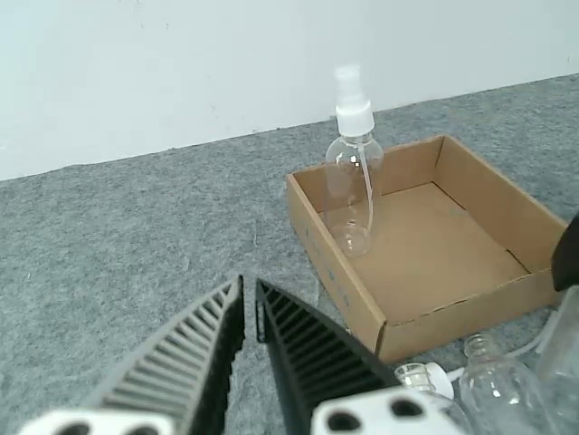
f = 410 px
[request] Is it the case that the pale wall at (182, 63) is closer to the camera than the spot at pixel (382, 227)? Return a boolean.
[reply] False
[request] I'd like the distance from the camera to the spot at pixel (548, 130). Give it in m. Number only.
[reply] 0.387
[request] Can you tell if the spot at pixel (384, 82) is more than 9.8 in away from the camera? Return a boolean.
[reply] True
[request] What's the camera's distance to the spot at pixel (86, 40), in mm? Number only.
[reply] 350
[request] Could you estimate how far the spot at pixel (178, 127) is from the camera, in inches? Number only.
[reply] 16.4
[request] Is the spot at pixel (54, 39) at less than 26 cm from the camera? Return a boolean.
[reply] False
